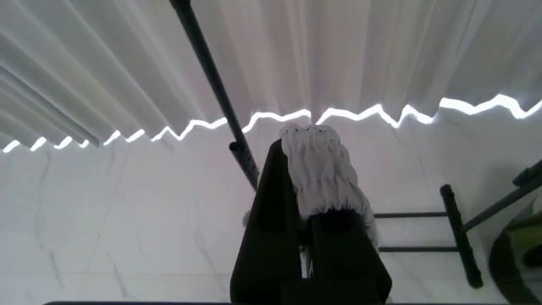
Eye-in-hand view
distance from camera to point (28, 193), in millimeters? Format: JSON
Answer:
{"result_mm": 1600}
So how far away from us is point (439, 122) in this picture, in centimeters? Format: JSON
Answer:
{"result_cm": 138.8}
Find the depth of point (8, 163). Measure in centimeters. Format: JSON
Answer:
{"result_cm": 174.7}
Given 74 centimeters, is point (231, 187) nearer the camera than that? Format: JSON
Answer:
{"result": false}
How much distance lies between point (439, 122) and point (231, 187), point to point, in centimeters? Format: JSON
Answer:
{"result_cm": 110.4}
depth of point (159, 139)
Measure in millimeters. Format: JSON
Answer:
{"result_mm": 1633}
